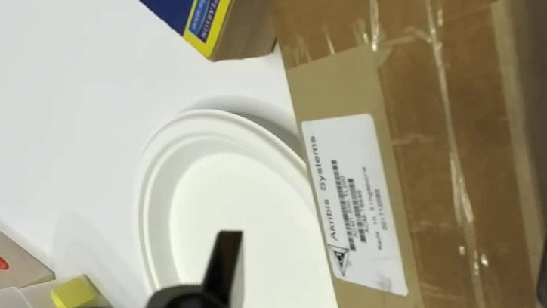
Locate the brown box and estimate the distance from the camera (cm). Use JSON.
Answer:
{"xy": [440, 127], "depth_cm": 18.0}

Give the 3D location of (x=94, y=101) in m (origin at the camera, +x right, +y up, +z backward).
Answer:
(-0.145, 0.042, -0.458)

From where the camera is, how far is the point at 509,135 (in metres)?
0.16

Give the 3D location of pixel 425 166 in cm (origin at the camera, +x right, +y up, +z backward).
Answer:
(5.2, -0.4, -18.8)

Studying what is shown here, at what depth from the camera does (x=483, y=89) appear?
0.16 metres

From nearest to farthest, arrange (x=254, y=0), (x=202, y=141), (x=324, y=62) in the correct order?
1. (x=324, y=62)
2. (x=254, y=0)
3. (x=202, y=141)

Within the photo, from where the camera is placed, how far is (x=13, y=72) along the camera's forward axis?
21.39 inches

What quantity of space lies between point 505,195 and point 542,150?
17 mm

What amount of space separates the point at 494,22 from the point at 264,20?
0.15 meters

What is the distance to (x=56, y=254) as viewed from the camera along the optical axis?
1.925 feet

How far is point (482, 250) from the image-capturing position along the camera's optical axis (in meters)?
0.18

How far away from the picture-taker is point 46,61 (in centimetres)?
49.6

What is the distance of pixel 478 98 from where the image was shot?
166 mm

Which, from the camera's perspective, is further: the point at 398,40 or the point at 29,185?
the point at 29,185

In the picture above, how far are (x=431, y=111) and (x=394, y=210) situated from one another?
4.4 cm

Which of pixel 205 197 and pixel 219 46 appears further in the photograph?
pixel 205 197

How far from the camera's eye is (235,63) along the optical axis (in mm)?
339
